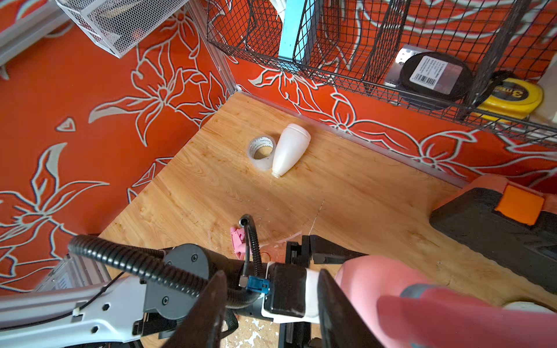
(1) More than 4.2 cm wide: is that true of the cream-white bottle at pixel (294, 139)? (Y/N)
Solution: Y.
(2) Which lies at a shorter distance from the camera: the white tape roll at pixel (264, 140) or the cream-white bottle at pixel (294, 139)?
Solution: Going with the cream-white bottle.
